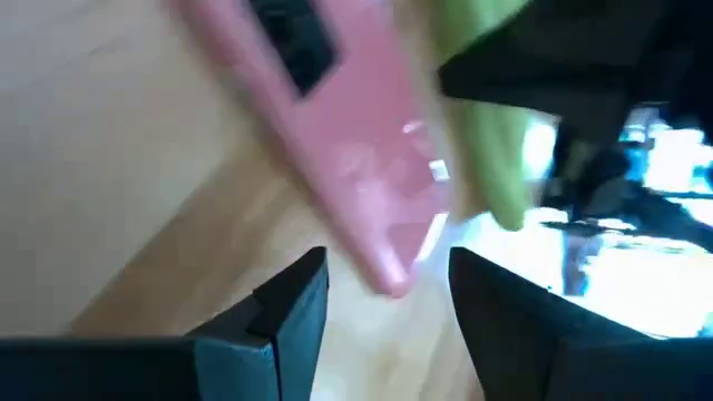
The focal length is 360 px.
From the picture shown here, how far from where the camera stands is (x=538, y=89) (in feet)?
0.518

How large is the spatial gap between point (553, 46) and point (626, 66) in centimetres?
2.9

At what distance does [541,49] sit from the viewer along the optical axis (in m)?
0.152

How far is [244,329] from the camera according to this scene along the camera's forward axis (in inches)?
2.36

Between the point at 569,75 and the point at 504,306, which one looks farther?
the point at 569,75

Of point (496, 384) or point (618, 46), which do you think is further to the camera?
point (618, 46)

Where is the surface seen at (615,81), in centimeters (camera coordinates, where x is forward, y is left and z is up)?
(14.9, -10.7, 5.1)

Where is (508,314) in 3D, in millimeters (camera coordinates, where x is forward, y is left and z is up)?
(72, -30, -22)

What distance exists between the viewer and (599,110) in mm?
155

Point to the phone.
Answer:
(358, 167)

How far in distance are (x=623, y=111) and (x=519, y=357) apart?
0.136 m

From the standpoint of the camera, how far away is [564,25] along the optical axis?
0.150 metres

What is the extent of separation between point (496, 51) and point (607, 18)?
4.3 cm

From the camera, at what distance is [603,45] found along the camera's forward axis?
0.144 m

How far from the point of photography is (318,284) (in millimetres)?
87

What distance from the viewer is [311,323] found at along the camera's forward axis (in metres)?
0.083
